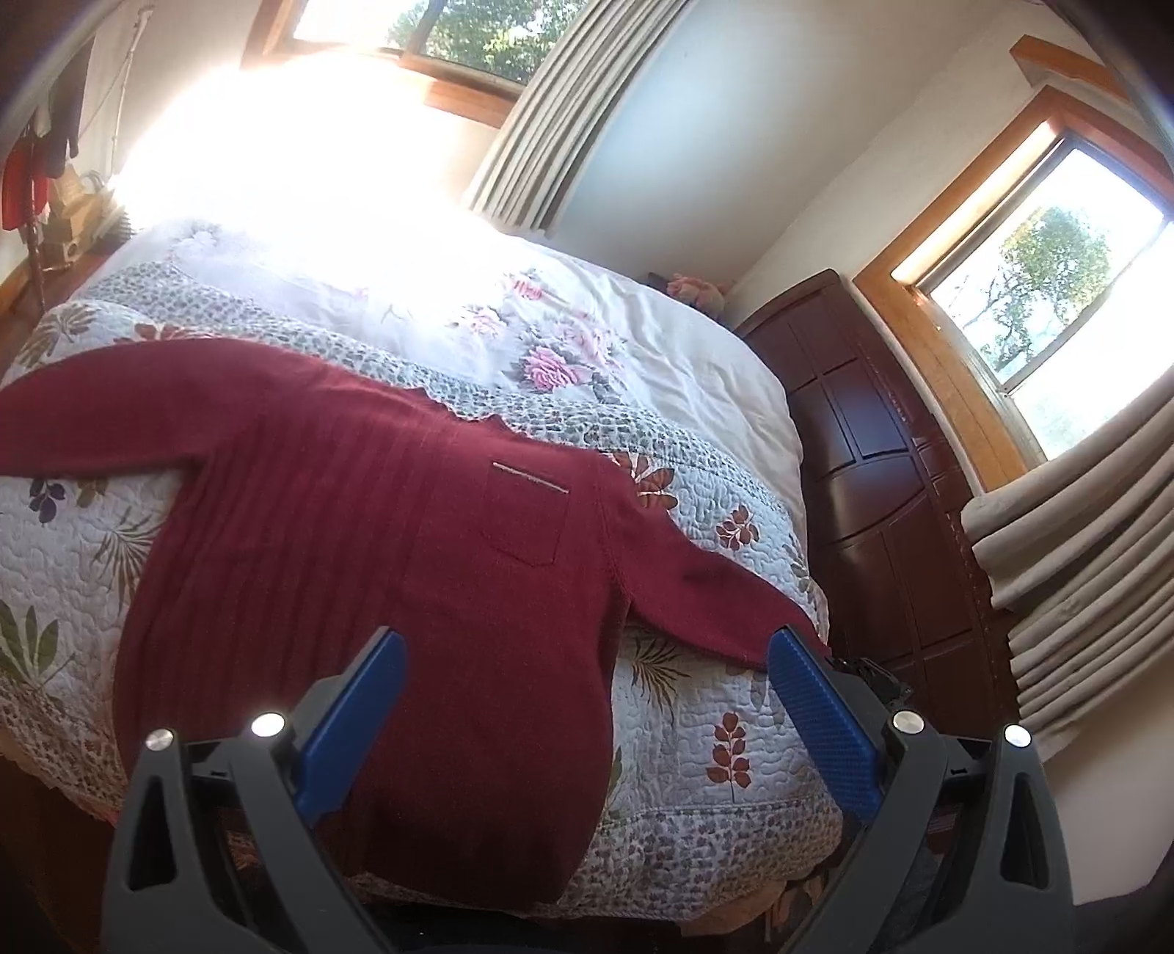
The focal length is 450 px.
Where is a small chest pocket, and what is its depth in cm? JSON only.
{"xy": [523, 518], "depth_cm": 43.4}
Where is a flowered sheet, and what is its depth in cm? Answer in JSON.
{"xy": [719, 806], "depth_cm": 43.0}
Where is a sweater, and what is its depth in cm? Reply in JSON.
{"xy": [336, 508], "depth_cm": 33.3}
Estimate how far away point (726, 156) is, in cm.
140.7
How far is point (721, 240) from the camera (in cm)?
176.1
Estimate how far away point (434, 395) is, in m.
0.60
